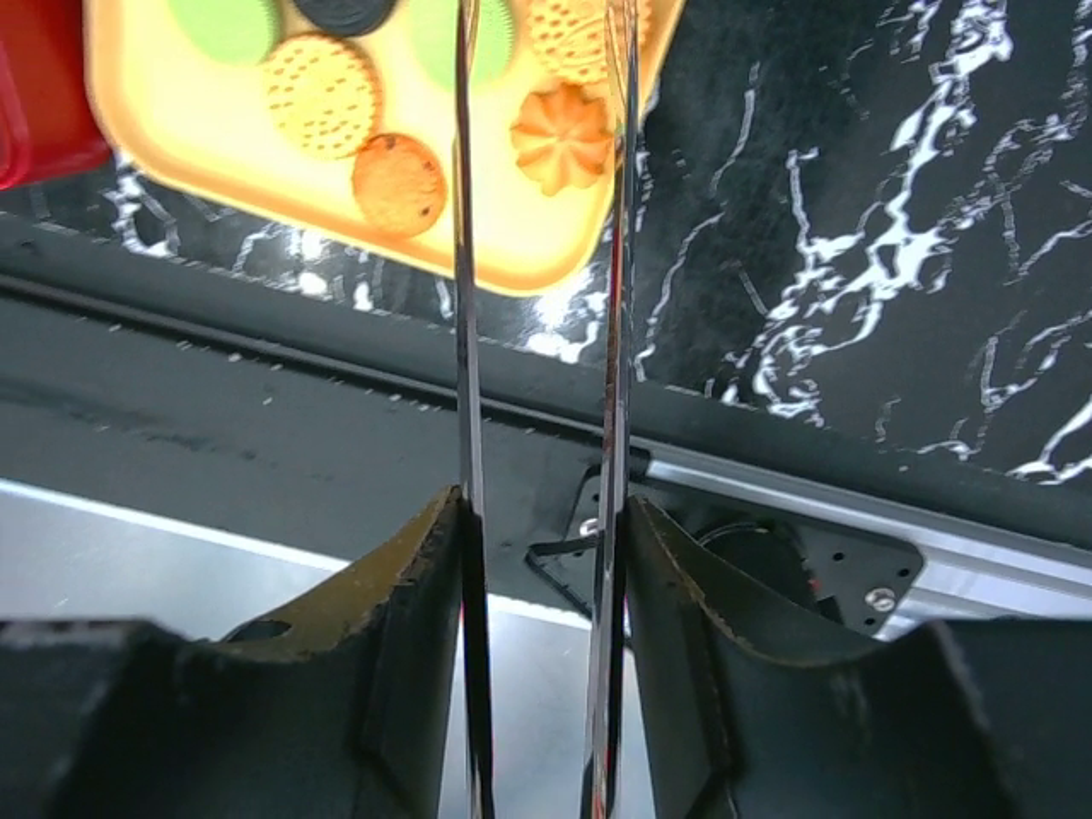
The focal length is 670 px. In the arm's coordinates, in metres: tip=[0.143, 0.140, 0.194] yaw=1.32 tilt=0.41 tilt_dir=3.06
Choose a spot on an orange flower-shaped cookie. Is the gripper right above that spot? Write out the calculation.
Orange flower-shaped cookie: pixel (563, 144)
Spot straight below the gripper: (577, 280)
Gap right in the image ≈ -0.005 m
Gap up in the image ≈ 0.062 m
Image right, in the arm's axes = (cos(yaw), sin(yaw)) = (cos(1.32), sin(1.32)) = (0.248, 0.969)
Image up, in the arm's axes = (-sin(yaw), cos(yaw)) = (-0.969, 0.248)
Move = gap right × image right + gap up × image up = -0.005 × (0.248, 0.969) + 0.062 × (-0.969, 0.248) = (-0.061, 0.011) m
Goal = tip + move = (0.143, 0.140) + (-0.061, 0.011) = (0.082, 0.151) m
Distance to move = √((-0.061)² + 0.011²) = 0.062 m
Lined up (within 0.02 m)? 0.062 ≥ 0.02, so no
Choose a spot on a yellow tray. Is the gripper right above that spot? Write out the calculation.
Yellow tray: pixel (188, 115)
Spot straight below the gripper: (577, 280)
Gap right in the image ≈ -0.169 m
Gap up in the image ≈ 0.074 m
Image right, in the arm's axes = (cos(yaw), sin(yaw)) = (cos(1.32), sin(1.32)) = (0.248, 0.969)
Image up, in the arm's axes = (-sin(yaw), cos(yaw)) = (-0.969, 0.248)
Move = gap right × image right + gap up × image up = -0.169 × (0.248, 0.969) + 0.074 × (-0.969, 0.248) = (-0.114, -0.145) m
Goal = tip + move = (0.143, 0.140) + (-0.114, -0.145) = (0.029, -0.005) m
Distance to move = √((-0.114)² + (-0.145)²) = 0.184 m
Lined up (within 0.02 m)? 0.184 ≥ 0.02, so no
